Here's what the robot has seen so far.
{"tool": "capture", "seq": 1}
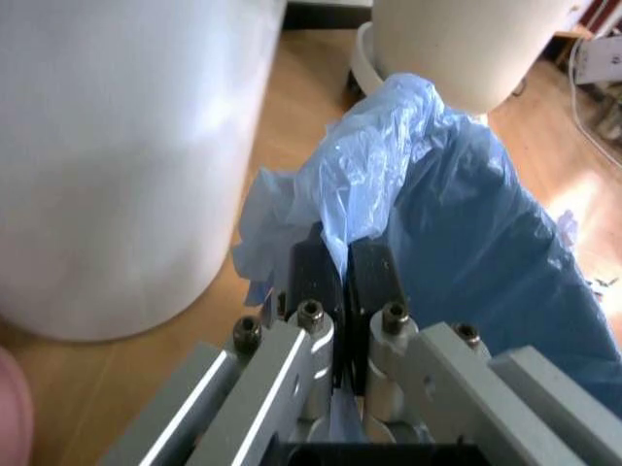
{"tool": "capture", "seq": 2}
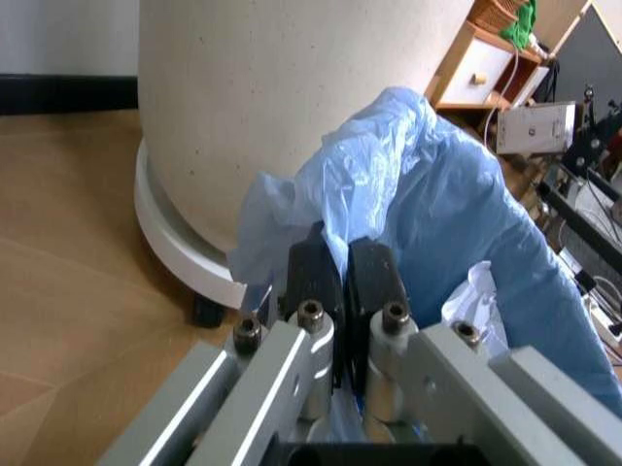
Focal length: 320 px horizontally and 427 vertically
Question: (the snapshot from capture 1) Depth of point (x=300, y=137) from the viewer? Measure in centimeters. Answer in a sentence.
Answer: The depth is 70.4 cm.

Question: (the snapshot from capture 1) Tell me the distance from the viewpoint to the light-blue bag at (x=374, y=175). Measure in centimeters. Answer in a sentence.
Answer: It's about 13.5 cm away.

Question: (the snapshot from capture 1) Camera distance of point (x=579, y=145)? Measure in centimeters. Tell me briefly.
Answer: Estimated at 135.5 cm.

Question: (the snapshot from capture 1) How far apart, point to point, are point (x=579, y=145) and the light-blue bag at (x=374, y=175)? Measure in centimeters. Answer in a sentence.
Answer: I'd say 169.2 cm.

